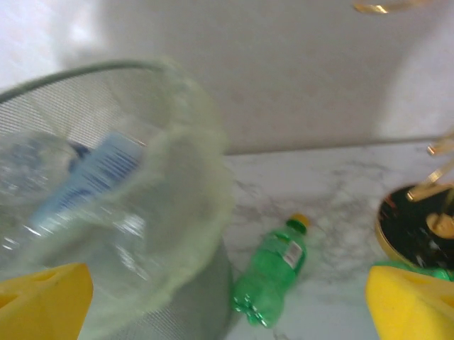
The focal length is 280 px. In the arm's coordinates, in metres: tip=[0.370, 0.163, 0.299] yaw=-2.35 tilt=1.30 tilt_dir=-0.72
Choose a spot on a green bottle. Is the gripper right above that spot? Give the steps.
Green bottle: at (260, 290)
Spot straight below the gripper: below the image
Gap right in the image ≈ -0.011 m
Gap up in the image ≈ 0.105 m
Image right, in the arm's axes = (cos(yaw), sin(yaw)) = (cos(-2.35), sin(-2.35)) = (-0.703, -0.711)
Image up, in the arm's axes = (-sin(yaw), cos(yaw)) = (0.711, -0.703)
Move = gap right × image right + gap up × image up = -0.011 × (-0.703, -0.711) + 0.105 × (0.711, -0.703) = (0.082, -0.066) m
Goal = tip + move = (0.370, 0.163) + (0.082, -0.066) = (0.452, 0.097) m
Length of the move = √(0.082² + (-0.066)²) = 0.105 m
Lined up (within 0.02 m)? 0.105 ≥ 0.02, so no
